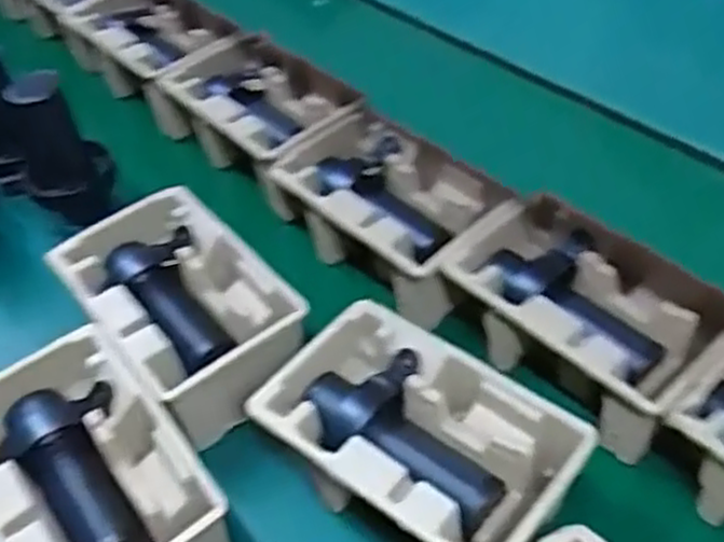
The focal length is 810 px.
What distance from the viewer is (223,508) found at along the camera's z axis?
56.6 cm

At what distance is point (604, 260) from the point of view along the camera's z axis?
0.710m

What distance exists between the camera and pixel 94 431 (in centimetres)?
62.4

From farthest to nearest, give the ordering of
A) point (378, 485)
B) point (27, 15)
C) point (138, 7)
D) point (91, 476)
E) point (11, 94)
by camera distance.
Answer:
point (27, 15), point (138, 7), point (11, 94), point (91, 476), point (378, 485)

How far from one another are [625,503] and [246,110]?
55.7cm

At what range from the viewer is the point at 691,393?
0.617 m

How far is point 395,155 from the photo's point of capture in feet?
2.701

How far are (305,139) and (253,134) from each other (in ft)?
0.194

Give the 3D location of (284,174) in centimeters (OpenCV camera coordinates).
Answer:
(-7.9, -9.9, 82.4)

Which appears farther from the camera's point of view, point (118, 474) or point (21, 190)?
point (21, 190)

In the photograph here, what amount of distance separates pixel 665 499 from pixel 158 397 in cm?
42.4

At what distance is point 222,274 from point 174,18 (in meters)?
0.474

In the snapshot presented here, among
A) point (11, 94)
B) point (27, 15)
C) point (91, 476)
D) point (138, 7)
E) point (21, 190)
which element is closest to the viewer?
point (91, 476)

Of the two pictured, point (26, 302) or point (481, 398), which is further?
point (26, 302)

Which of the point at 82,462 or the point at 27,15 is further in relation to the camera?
the point at 27,15

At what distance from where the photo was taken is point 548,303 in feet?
2.212

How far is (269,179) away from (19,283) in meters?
0.319

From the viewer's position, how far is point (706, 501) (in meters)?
0.633

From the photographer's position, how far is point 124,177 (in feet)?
3.328

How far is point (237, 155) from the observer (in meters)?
0.976

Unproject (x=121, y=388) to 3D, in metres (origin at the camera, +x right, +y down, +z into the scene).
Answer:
(-0.193, 0.095, 0.652)

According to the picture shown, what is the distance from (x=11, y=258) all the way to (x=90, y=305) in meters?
0.276

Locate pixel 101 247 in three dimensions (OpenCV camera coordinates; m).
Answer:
(-0.250, -0.023, 0.780)
